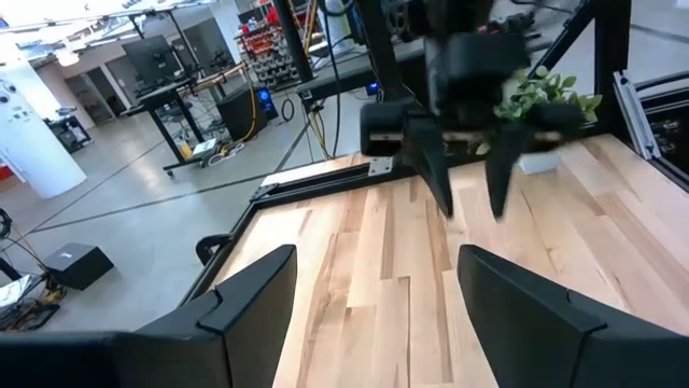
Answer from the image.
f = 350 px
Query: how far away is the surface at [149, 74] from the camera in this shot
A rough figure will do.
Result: about 373 centimetres
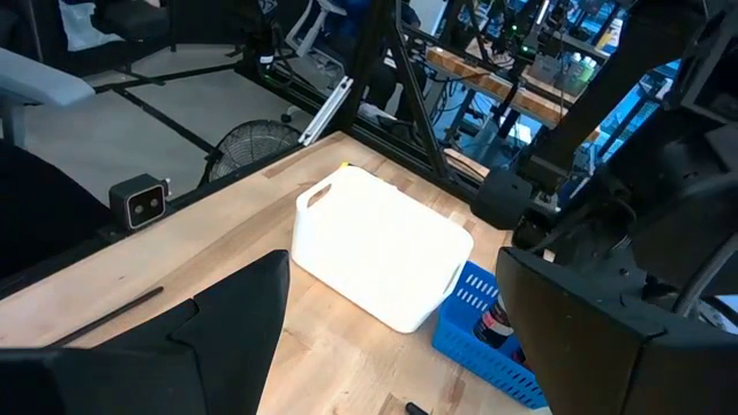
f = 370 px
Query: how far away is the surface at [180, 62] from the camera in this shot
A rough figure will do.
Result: about 268 centimetres
